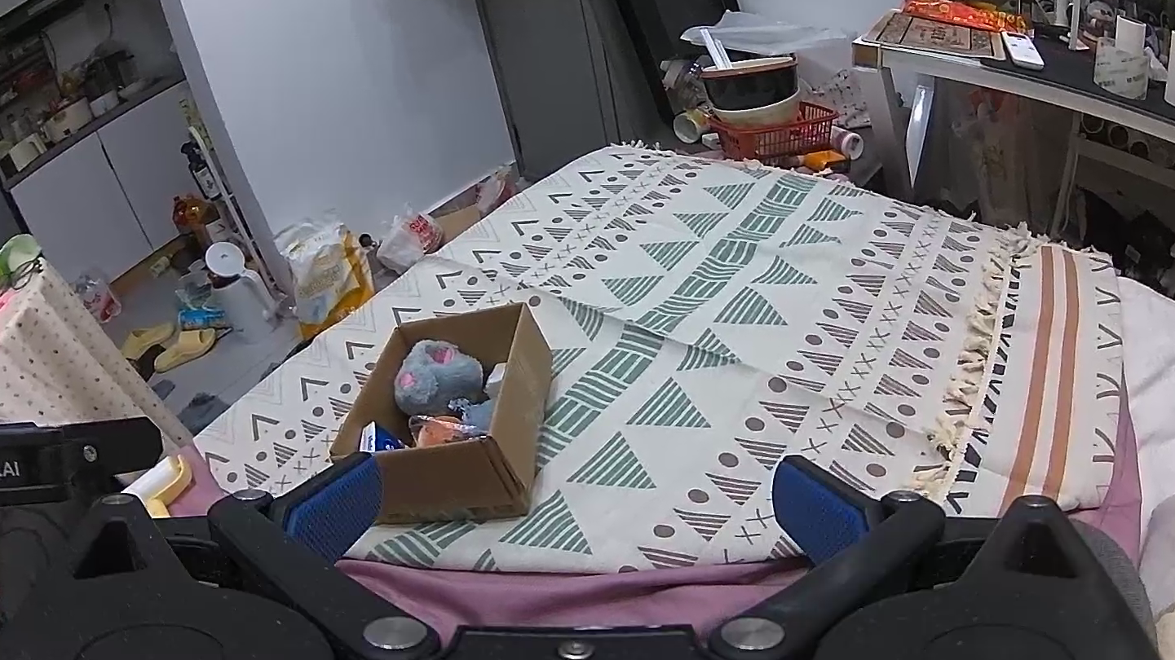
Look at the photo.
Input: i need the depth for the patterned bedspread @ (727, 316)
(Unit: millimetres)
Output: Around 632 millimetres.
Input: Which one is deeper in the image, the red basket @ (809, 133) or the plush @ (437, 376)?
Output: the red basket
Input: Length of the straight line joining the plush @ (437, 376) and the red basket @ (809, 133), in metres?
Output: Close to 0.706 metres.
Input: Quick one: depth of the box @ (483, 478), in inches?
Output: It's 18.0 inches away.
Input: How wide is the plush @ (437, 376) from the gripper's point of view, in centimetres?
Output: Close to 8.6 centimetres.
